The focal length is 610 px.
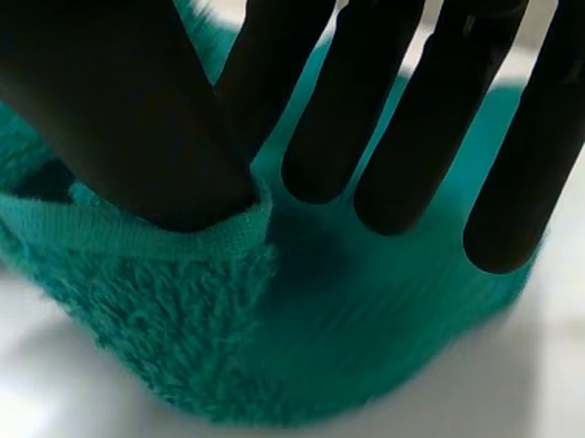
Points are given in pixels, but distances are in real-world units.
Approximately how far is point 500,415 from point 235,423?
12.5 cm

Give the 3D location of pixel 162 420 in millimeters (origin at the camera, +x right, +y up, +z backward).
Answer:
(-55, -86, -258)

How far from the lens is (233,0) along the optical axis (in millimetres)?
641

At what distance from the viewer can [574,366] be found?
0.308 metres

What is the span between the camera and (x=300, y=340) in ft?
0.930

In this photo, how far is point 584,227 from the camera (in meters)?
0.399

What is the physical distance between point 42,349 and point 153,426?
65 mm

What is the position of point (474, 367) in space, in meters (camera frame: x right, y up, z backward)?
(0.091, -0.075, -0.299)

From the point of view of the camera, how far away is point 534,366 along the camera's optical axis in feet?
0.999

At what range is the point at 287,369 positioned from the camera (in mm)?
273

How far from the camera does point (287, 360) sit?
27.6 cm

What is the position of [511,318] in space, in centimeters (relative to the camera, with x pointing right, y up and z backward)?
(12.0, -5.5, -32.8)

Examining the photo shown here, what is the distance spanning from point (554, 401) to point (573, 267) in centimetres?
10.7

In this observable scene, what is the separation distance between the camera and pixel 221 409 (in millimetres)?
258

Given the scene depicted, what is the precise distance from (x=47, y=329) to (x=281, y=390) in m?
0.114

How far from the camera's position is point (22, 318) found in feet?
0.940
